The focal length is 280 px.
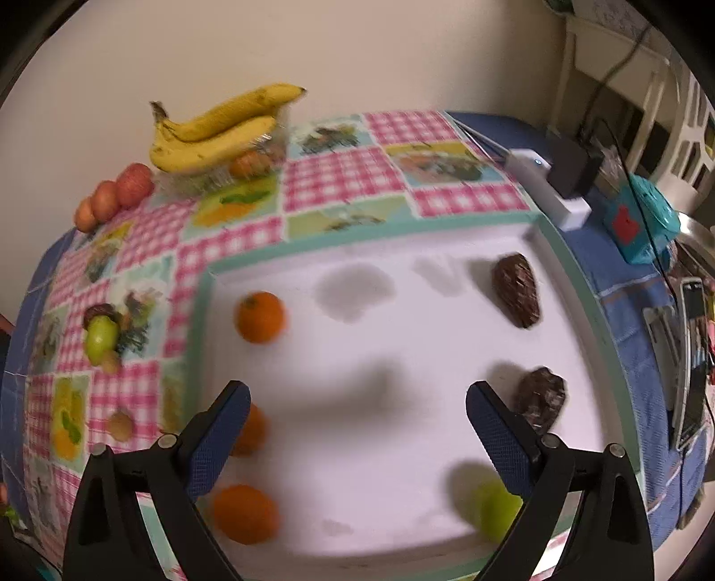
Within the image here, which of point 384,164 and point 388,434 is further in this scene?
point 384,164

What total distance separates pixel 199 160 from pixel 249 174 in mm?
69

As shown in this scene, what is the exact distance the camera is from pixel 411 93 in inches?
13.85

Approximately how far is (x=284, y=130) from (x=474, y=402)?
1.111 ft

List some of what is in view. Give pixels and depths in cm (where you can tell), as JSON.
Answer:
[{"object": "white tray", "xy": [402, 339], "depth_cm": 18.3}, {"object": "phone", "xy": [692, 357]}, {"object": "clear plastic box", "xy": [223, 176]}, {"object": "teal box", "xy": [639, 223]}, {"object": "green fruit", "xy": [498, 509], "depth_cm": 9.7}]

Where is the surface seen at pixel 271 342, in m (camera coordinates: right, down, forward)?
(-0.061, 0.026, 0.190)

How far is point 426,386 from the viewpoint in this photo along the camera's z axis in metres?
0.166

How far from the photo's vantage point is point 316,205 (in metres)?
0.251

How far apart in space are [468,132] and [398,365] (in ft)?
1.222

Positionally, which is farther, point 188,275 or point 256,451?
point 188,275

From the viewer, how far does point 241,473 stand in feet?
0.478

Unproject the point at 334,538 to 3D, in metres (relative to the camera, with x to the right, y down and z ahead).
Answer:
(-0.013, 0.141, 0.122)

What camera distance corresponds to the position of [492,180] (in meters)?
0.251

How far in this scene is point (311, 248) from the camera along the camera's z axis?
20.5 centimetres

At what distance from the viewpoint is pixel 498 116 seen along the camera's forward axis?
0.376 meters

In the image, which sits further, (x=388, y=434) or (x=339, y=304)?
(x=339, y=304)

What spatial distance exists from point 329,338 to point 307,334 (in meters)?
0.016

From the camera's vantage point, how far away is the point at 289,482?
0.142 meters
